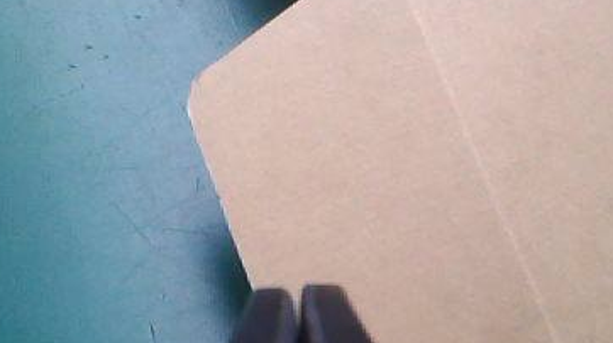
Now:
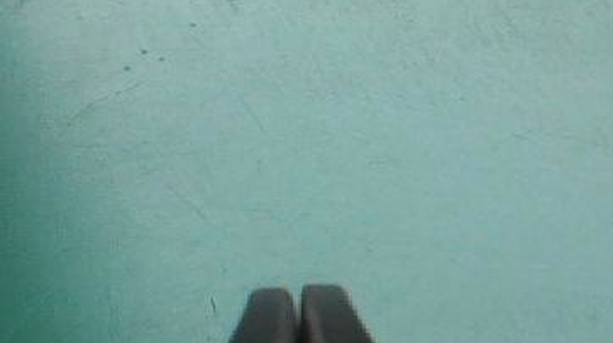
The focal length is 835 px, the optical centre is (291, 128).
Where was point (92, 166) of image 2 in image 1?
[39, 179]
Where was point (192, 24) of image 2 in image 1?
[136, 16]
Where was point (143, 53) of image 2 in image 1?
[87, 48]
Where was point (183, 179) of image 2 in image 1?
[127, 197]
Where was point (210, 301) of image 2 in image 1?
[150, 326]
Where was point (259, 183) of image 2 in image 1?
[198, 203]
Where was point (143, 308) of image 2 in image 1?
[88, 332]
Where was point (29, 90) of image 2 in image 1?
out of view
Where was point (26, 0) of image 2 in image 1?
out of view
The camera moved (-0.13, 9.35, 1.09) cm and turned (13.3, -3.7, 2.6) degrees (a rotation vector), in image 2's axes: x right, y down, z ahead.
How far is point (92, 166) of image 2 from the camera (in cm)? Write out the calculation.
Match in image 1: (39, 179)
Lens distortion: small
With the camera's turn undone = (39, 179) rotated by (-13.3, 3.7, -2.6) degrees = (94, 388)
Shift in y = 388 - 166 = 222 px
Pixels from centre = 388 - 128 = 260 px
Depth = (focal length · move down - pixels from centre · move ahead) / shift = (835 · 9.35 - 260 · 1.09) / 222 = (7807.25 - 283.4) / 222 = 7523.85 / 222 = 33.9 cm
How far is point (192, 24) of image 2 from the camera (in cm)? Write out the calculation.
Match in image 1: (136, 16)
Lens distortion: small
With the camera's turn undone = (136, 16) rotated by (-13.3, 3.7, -2.6) degrees = (191, 217)
Shift in y = 217 - 24 = 193 px
Pixels from centre = 217 - 128 = 89 px
Depth = (focal length · move down - pixels from centre · move ahead) / shift = (835 · 9.35 - 89 · 1.09) / 193 = (7807.25 - 97.01) / 193 = 7710.24 / 193 = 39.9 cm
